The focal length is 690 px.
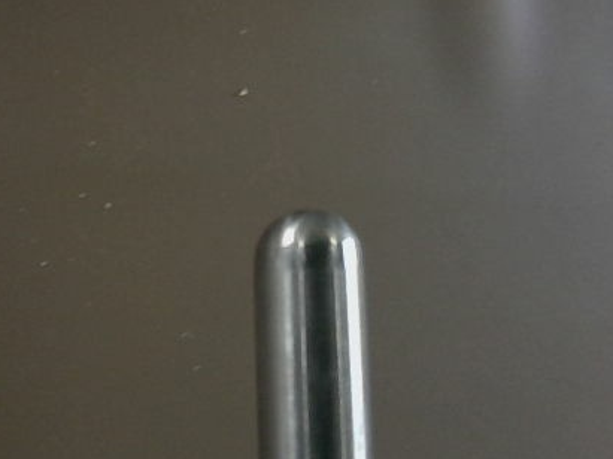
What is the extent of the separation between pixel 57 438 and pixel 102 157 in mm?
136

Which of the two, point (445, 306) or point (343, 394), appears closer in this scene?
point (343, 394)

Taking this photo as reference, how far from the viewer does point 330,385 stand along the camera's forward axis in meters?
0.127

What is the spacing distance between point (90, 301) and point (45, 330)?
0.95 inches

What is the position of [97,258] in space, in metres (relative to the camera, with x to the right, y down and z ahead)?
(-0.103, 0.014, 0.338)

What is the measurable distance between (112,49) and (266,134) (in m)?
0.093

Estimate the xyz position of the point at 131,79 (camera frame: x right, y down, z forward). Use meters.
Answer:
(-0.091, -0.078, 0.355)

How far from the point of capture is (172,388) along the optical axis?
1.134 ft

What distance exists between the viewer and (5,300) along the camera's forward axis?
0.319 metres

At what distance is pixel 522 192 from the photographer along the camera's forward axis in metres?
0.456

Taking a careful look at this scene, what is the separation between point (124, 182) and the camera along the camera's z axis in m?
0.347

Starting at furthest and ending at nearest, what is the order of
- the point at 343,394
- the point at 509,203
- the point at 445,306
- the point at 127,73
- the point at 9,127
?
the point at 509,203, the point at 445,306, the point at 127,73, the point at 9,127, the point at 343,394

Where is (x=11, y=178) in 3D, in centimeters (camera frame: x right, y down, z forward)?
(-14.2, -2.5, 32.6)

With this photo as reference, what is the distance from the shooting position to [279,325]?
0.130 m

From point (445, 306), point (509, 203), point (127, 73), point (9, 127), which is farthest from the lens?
point (509, 203)

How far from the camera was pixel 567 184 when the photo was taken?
0.475 metres

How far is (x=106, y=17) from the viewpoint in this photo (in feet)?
1.163

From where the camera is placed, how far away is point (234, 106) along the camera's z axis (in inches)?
14.83

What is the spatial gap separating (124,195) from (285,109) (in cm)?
10.4

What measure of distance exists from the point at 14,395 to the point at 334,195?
19.5cm

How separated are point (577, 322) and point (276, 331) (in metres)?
0.380

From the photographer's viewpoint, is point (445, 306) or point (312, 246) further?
point (445, 306)

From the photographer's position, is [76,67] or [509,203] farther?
[509,203]
